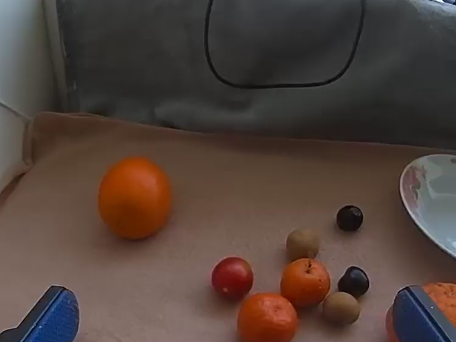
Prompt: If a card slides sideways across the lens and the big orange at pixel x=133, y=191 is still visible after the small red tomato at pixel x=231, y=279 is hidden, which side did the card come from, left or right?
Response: right

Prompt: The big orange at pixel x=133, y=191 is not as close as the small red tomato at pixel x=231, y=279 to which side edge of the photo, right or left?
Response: right

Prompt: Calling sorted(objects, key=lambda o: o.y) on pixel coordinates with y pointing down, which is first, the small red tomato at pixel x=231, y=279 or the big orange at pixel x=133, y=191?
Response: the big orange

